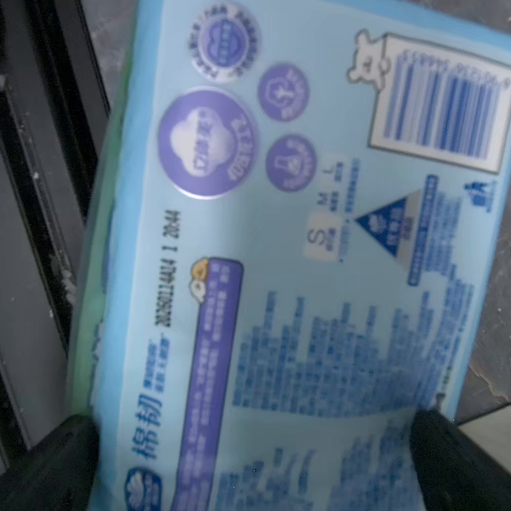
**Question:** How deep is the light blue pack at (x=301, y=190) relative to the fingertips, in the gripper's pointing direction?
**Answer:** 8 mm

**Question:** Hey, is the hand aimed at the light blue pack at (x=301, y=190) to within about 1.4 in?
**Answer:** no

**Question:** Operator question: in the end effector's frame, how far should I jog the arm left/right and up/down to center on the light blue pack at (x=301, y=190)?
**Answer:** 10 mm right; 63 mm up

